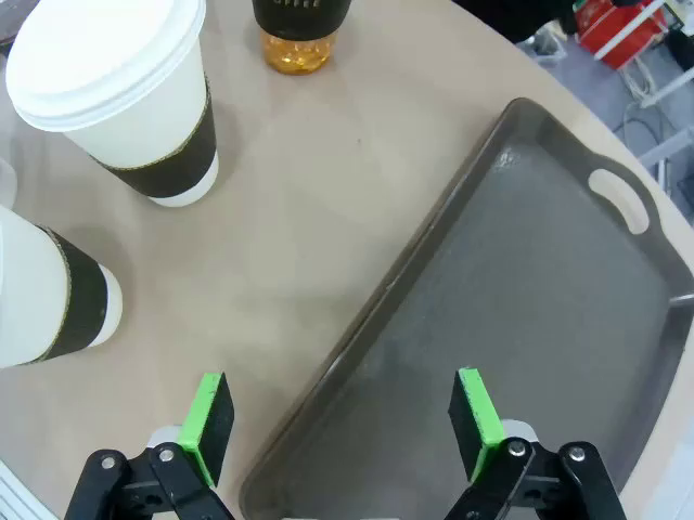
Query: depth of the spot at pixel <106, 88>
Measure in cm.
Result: Roughly 10.3 centimeters from the viewpoint.
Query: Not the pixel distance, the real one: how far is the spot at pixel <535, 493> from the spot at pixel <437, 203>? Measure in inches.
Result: I get 9.1 inches.
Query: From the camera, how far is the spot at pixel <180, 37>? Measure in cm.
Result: Roughly 11.1 centimeters from the viewpoint.
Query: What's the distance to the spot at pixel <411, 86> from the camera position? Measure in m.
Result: It's roughly 0.299 meters from the lens.
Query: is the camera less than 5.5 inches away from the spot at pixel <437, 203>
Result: no
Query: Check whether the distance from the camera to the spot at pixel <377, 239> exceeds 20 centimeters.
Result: yes
